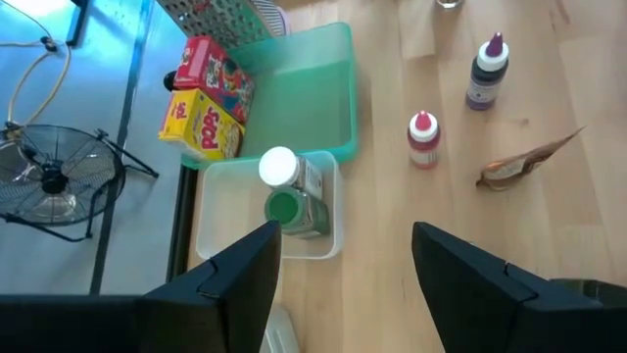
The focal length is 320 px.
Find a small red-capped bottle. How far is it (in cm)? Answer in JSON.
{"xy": [423, 131], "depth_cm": 31.9}
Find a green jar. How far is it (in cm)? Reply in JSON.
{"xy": [299, 211], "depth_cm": 32.6}
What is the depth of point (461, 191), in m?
0.382
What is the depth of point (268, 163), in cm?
35.2
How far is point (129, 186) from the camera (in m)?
1.729
